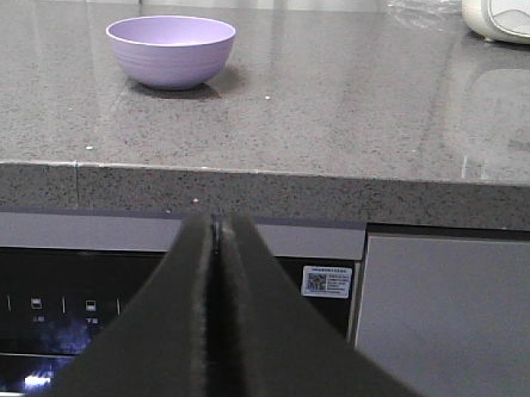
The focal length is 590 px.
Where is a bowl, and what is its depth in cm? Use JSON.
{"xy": [167, 51], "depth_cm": 55.1}
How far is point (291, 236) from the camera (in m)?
0.479
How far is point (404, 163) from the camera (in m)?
0.459
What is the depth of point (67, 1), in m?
1.041
